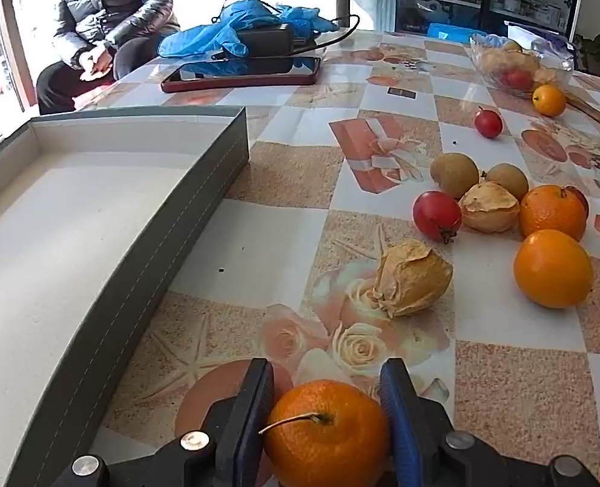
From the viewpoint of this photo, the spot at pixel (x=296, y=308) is 14.7 centimeters away.
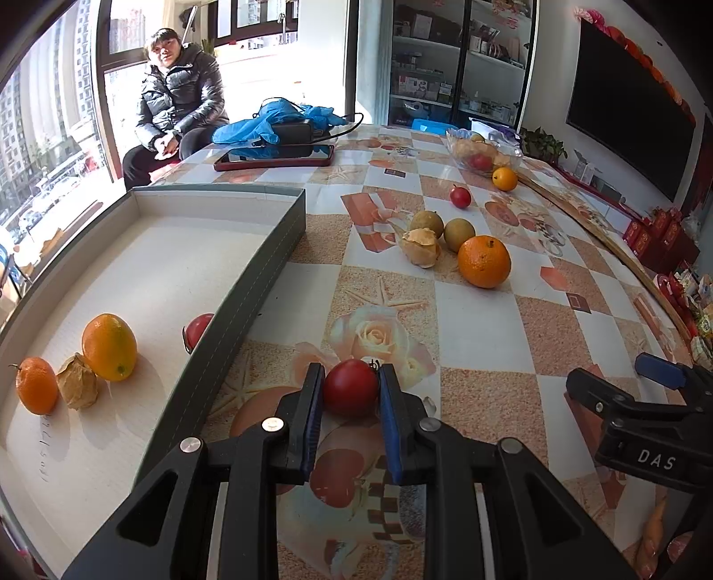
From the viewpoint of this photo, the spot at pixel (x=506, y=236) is 22.5 centimeters away.
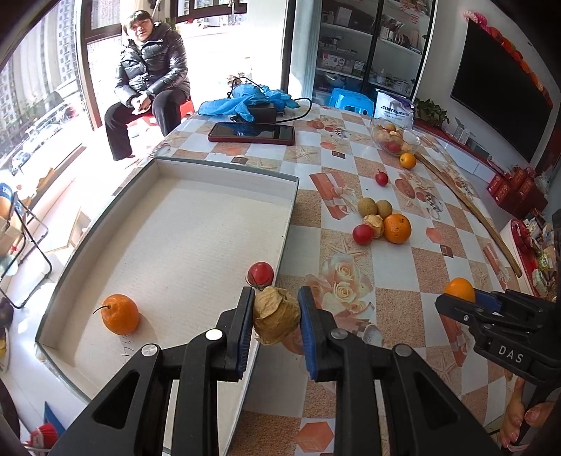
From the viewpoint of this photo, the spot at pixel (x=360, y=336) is 17.3 centimeters away.
